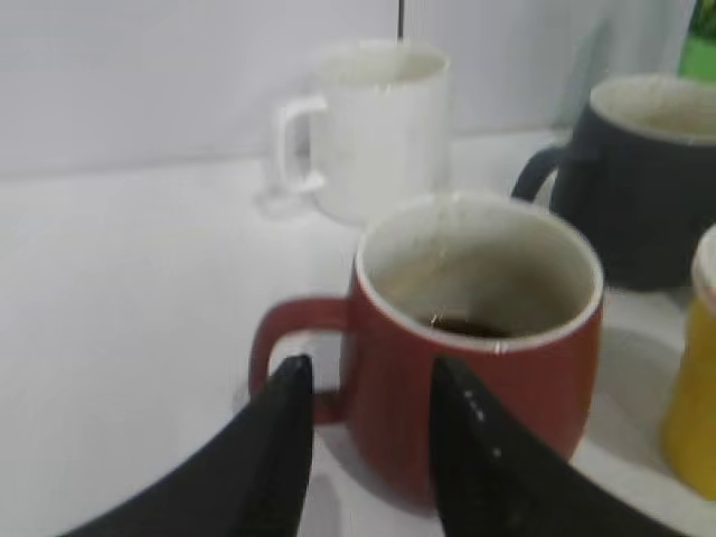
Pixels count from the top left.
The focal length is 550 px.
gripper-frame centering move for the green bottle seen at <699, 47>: right by 20 cm and up by 7 cm
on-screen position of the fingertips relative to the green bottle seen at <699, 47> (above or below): below
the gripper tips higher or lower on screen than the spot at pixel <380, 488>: higher
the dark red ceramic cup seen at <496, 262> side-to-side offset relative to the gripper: right by 5 cm
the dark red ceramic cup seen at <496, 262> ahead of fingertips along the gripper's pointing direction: 10 cm
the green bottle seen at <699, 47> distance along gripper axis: 25 cm
